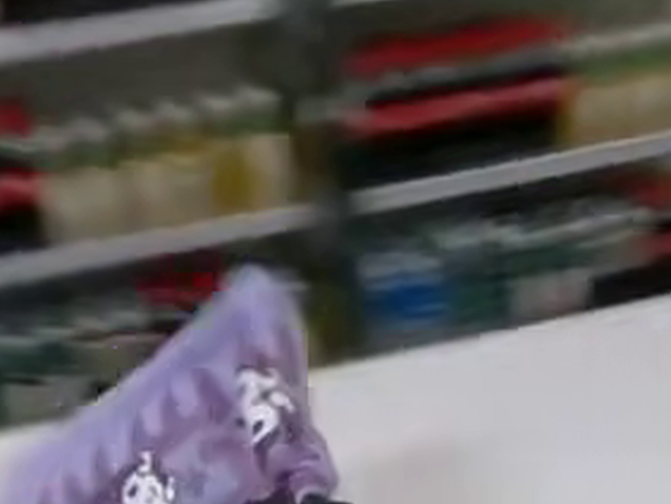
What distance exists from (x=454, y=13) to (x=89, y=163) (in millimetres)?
870

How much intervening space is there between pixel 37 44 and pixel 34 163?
0.195 meters

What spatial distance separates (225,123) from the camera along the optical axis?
55.08 inches

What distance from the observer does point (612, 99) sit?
1578mm

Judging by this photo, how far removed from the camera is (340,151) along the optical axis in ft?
4.402

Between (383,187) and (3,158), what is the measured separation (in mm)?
665

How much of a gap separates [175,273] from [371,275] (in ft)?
1.246

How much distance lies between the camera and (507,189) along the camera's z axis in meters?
1.821

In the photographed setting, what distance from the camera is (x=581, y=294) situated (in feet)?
5.398

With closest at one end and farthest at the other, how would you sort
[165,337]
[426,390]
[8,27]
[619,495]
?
1. [619,495]
2. [426,390]
3. [8,27]
4. [165,337]

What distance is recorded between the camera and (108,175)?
1344 mm

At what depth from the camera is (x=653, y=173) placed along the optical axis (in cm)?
178.7

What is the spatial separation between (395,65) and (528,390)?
38.09 inches

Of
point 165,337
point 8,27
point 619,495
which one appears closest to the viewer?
point 619,495

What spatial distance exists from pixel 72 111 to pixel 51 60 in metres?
0.103

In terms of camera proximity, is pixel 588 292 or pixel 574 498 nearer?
pixel 574 498

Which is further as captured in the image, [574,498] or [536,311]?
[536,311]

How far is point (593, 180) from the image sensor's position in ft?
6.004

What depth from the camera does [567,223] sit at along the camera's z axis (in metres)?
1.647

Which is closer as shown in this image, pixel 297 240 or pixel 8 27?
pixel 8 27

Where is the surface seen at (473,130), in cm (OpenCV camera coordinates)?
(25.3, -22.3, 153.1)

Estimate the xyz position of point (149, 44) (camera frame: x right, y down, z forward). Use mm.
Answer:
(-380, -417, 1601)

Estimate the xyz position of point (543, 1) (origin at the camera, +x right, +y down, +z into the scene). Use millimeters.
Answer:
(449, -545, 1840)
